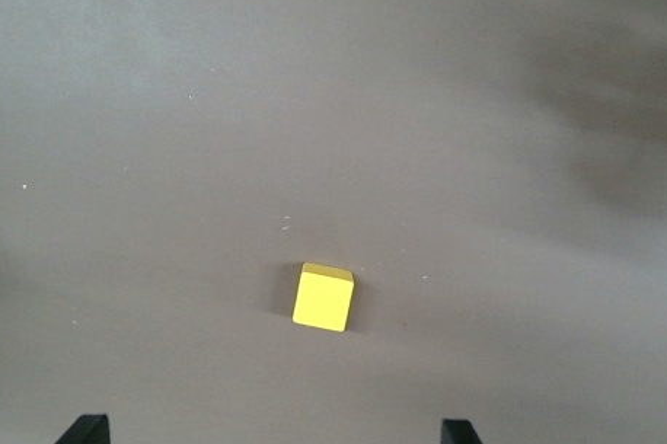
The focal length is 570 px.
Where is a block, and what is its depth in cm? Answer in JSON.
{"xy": [325, 297], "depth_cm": 52.2}
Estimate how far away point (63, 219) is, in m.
0.565
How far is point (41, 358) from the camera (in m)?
0.586
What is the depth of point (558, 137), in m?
0.543
